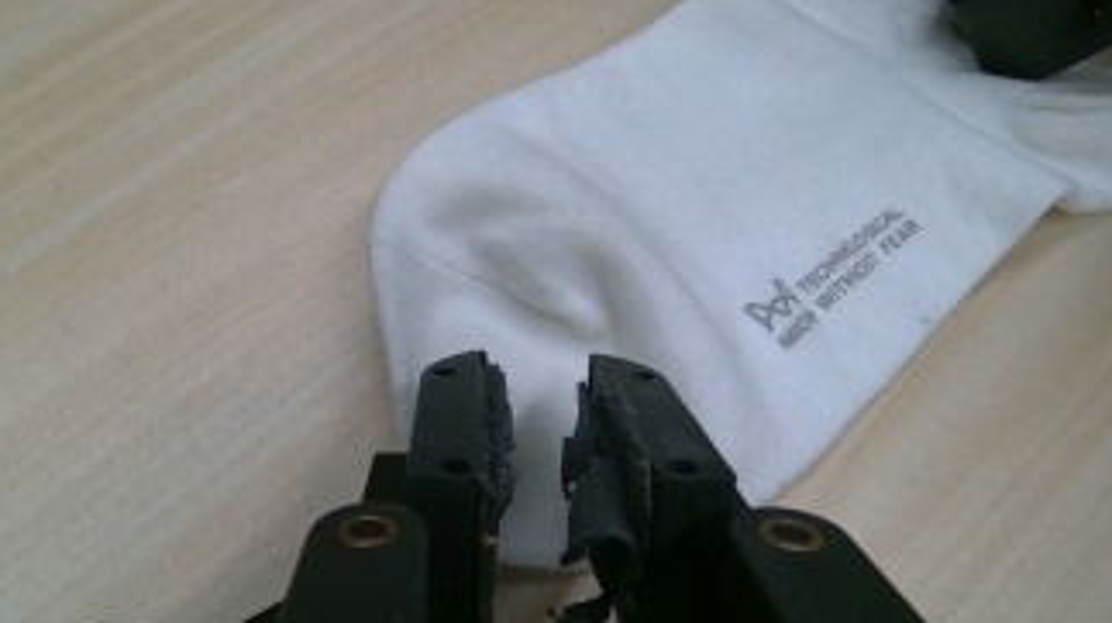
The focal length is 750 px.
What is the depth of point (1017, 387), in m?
0.133
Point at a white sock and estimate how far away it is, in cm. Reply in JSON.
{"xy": [724, 208], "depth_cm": 13.0}
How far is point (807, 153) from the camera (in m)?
0.145
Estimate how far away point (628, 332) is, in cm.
11.3
